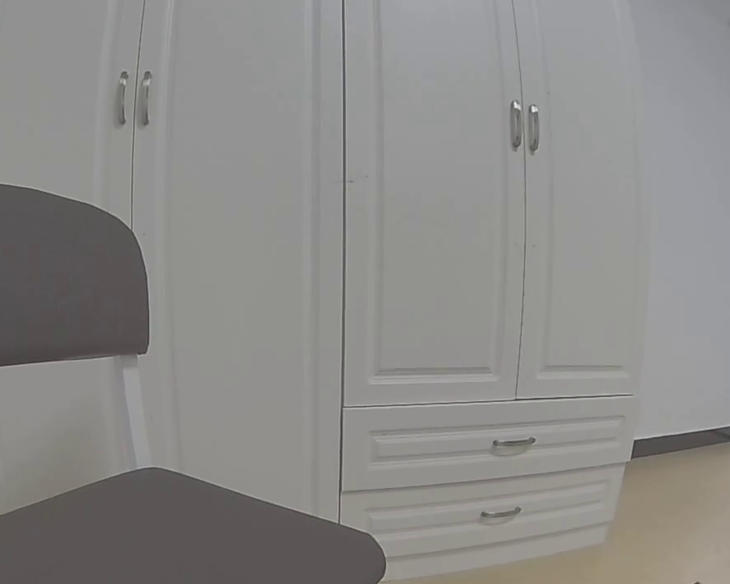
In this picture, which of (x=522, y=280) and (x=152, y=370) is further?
(x=522, y=280)

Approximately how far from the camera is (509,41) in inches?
36.29

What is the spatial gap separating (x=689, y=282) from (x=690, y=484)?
91.3 cm

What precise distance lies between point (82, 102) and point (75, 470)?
28.72 inches

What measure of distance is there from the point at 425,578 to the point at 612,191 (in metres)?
1.04

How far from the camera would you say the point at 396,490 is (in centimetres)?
85.2

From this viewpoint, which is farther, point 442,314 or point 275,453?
point 442,314

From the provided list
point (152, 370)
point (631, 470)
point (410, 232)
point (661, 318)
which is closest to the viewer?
point (152, 370)

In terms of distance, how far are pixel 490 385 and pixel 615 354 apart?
37.0 centimetres

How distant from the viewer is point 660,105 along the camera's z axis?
68.32 inches

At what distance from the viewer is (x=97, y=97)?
2.337ft

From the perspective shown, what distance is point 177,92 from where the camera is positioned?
0.75 meters

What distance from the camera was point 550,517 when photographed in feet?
3.12

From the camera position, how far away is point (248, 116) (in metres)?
0.78

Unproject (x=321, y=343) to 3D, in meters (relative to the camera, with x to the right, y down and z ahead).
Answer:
(-0.084, 0.097, 0.814)

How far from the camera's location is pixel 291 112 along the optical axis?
2.637 feet

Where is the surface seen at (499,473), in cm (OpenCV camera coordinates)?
(31.6, 40.2, 90.0)

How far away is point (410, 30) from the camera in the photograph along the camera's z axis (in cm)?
86.5

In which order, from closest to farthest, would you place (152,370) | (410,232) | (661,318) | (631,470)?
(152,370) < (410,232) < (631,470) < (661,318)

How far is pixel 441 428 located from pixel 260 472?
1.281 ft

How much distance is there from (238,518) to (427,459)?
568 millimetres

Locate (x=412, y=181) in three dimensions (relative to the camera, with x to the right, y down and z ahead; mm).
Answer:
(94, -220, 861)

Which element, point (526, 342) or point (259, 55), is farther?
point (526, 342)
